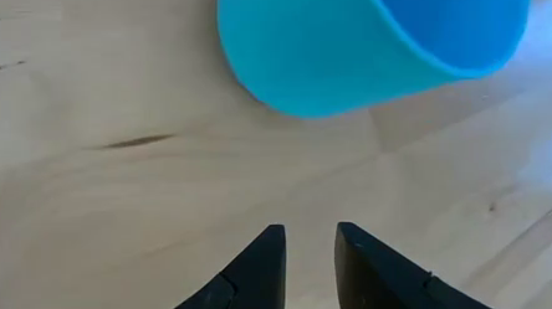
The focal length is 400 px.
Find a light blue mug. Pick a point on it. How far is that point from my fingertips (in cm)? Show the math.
Where the fingertips would meet: pixel (300, 239), depth ~ 11.0 cm
Light blue mug: pixel (363, 21), depth ~ 10.9 cm
Forward = object depth - fingertip depth = 10.9 - 11.0 = -0.1 cm
Right of the fingertips ~ 1.7 cm
Down from the fingertips ~ -5.9 cm
Total distance = sqrt(forward**2 + right**2 + down**2) = sqrt((-0.1)**2 + 1.7**2 + (-5.9)**2) = 6.1 cm
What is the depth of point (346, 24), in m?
0.114
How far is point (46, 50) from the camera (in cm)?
14.5
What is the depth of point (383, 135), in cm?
22.6
